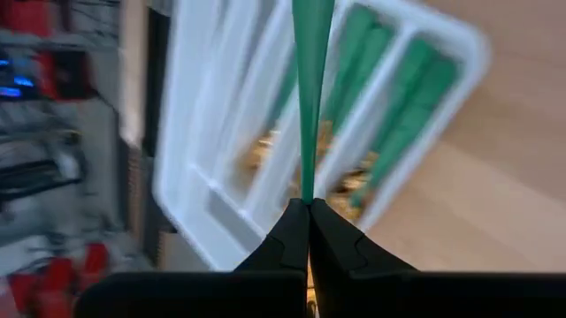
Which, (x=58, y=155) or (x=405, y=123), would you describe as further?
(x=58, y=155)

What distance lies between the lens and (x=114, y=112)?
272.7 cm

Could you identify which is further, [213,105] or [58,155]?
[58,155]

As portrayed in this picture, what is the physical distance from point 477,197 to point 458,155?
0.118 ft

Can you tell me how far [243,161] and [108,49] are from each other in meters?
2.531

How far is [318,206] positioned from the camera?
96mm

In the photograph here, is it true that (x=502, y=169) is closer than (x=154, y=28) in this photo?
Yes

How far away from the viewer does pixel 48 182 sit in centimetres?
366.5

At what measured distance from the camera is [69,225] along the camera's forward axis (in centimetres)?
384.1

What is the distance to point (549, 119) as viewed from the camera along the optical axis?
0.184 meters

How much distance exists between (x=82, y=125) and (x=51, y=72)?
0.884 meters

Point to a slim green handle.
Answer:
[309, 98]

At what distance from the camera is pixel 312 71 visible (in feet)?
0.303

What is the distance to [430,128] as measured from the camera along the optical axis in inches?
7.48

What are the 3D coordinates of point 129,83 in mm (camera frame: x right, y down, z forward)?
(-290, -147, 530)

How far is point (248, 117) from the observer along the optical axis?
33.7cm

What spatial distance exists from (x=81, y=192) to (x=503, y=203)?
15.890 feet

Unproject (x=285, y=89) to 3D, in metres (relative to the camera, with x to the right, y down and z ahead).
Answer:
(0.000, -0.078, 0.306)
